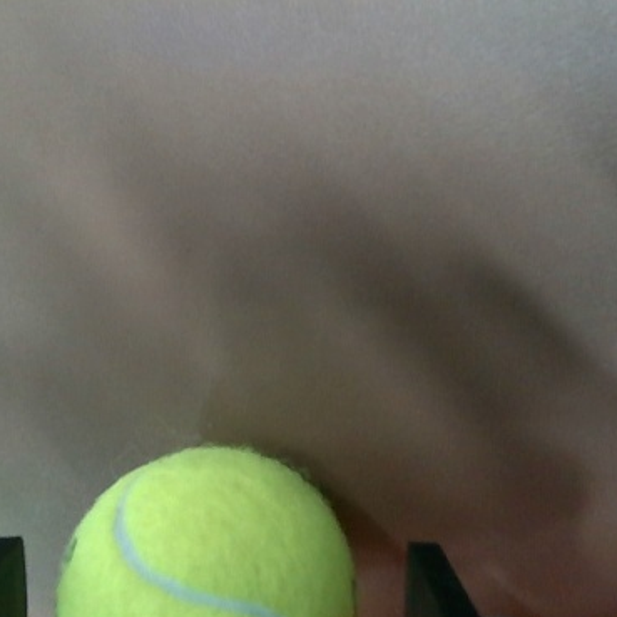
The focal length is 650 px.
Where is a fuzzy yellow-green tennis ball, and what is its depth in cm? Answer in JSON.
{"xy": [206, 587], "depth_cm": 11.9}
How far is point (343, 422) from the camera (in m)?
0.153
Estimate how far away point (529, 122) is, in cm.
11.6
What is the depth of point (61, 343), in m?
0.176
